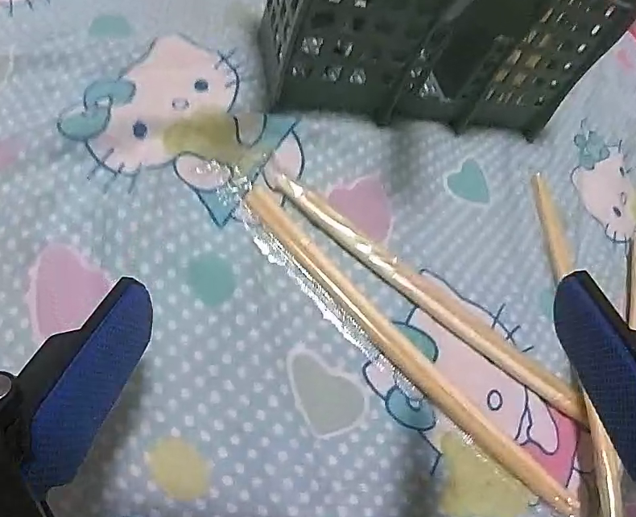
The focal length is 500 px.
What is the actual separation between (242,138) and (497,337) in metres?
0.139

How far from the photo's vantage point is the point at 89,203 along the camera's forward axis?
17.2 centimetres

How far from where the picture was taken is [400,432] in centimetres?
17.1

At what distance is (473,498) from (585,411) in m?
0.071

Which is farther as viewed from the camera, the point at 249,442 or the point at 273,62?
the point at 273,62

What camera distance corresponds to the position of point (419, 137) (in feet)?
0.809

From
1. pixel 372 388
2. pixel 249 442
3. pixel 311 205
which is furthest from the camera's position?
pixel 311 205

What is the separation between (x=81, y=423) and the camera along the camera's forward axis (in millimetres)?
83

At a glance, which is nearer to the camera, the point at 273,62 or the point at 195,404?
the point at 195,404

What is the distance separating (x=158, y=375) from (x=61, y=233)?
0.061 m

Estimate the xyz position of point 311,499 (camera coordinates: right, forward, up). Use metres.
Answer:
(-0.003, 0.149, -0.080)

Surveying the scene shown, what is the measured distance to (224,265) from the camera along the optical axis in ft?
0.592

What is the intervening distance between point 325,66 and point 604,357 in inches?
6.73

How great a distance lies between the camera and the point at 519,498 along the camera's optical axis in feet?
0.553

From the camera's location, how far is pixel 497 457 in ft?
0.574

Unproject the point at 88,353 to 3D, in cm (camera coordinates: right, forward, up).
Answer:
(-4.4, 8.8, -2.0)

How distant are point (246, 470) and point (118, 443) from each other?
0.041m

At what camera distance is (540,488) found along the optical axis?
0.170 meters

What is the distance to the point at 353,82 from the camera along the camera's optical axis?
221mm

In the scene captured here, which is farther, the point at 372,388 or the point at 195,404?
the point at 372,388

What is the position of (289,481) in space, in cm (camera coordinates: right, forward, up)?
(-1.0, 15.0, -7.4)

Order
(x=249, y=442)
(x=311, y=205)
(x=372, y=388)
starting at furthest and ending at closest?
(x=311, y=205) > (x=372, y=388) > (x=249, y=442)

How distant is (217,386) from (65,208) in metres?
0.084
